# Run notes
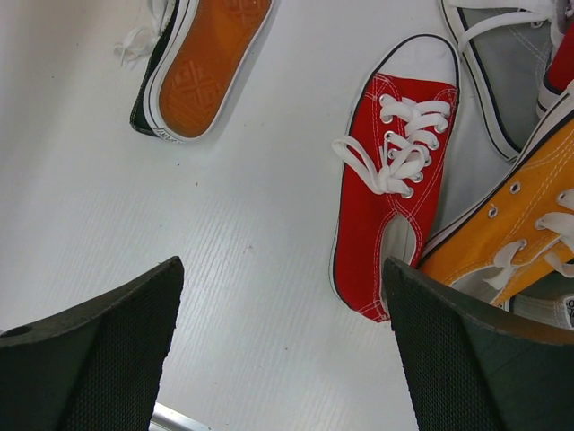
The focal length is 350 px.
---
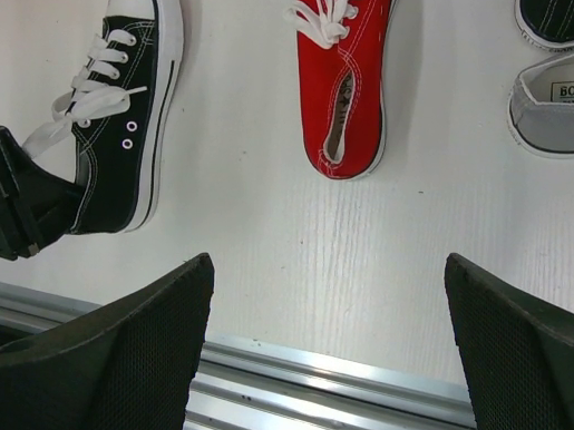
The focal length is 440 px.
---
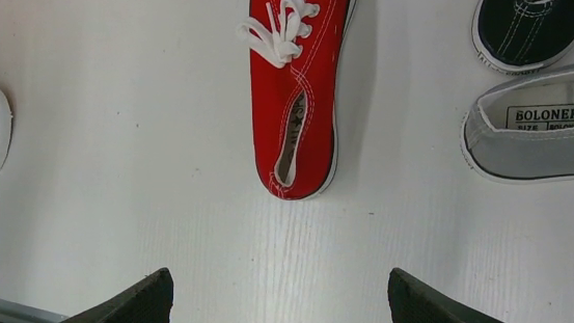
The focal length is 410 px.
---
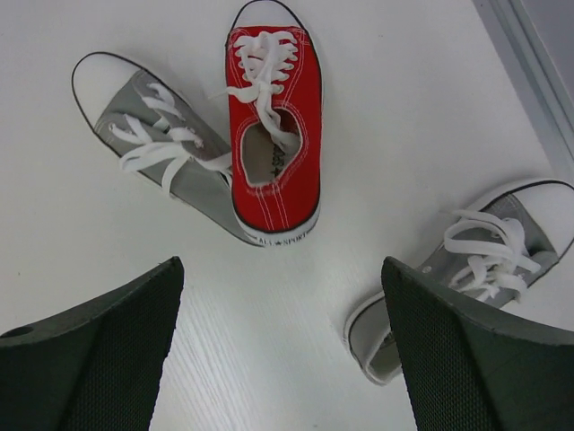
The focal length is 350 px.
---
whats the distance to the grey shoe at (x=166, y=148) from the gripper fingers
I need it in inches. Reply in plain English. Close to 7.0 in.
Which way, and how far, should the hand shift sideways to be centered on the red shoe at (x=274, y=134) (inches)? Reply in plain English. Maybe 0.2 in left.
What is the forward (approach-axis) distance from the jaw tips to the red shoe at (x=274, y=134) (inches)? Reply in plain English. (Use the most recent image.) Around 4.6 in to go.
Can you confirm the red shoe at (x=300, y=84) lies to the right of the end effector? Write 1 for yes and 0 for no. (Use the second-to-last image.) 1
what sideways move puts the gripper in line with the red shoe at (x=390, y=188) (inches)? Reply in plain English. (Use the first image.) Maybe 3.4 in right.
